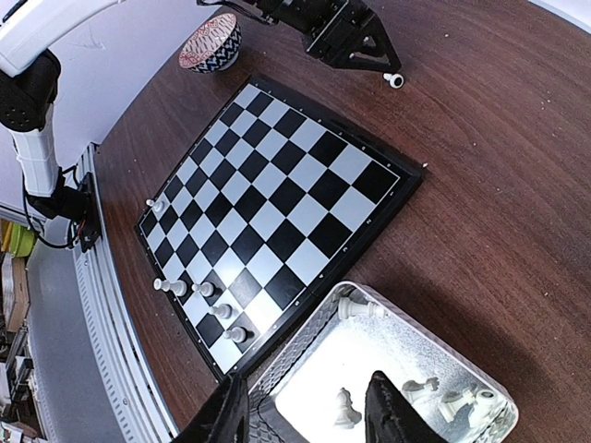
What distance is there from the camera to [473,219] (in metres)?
0.24

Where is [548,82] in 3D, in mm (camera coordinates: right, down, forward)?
(255, -141, 231)

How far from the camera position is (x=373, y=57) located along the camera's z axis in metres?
0.29

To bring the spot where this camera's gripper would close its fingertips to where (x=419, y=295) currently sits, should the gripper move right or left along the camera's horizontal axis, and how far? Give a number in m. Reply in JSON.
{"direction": "right", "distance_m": 0.098}

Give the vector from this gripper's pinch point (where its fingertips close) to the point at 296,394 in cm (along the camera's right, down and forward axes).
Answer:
(-0.5, 10.8, 16.8)

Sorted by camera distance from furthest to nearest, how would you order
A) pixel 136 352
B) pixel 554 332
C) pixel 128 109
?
pixel 128 109, pixel 136 352, pixel 554 332

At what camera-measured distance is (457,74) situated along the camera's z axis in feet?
0.93

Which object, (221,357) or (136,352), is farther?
(136,352)

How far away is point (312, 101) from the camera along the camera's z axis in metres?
0.36

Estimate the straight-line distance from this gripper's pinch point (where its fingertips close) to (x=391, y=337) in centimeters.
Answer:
17.2

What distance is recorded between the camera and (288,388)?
26.5cm

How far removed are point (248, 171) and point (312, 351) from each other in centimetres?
20.2

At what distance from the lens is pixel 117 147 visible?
22.30 inches

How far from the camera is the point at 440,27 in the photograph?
30.6 centimetres

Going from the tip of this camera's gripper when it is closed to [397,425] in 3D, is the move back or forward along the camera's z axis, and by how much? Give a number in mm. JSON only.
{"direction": "back", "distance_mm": 31}

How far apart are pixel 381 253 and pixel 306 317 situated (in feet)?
0.30

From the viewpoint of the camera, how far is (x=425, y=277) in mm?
246

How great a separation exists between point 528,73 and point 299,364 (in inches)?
14.74

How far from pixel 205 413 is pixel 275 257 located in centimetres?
23.2

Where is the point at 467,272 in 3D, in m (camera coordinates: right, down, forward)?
(0.138, 0.044, 0.231)

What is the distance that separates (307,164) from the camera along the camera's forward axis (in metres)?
0.31

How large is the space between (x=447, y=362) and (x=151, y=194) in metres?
0.45

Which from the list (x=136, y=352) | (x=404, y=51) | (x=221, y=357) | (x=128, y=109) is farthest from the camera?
(x=128, y=109)

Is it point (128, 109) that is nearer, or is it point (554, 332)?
point (554, 332)

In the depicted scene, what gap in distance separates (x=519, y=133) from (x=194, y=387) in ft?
1.44

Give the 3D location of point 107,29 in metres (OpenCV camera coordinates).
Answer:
(-0.413, -0.405, 0.498)

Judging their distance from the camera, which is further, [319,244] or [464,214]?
[319,244]
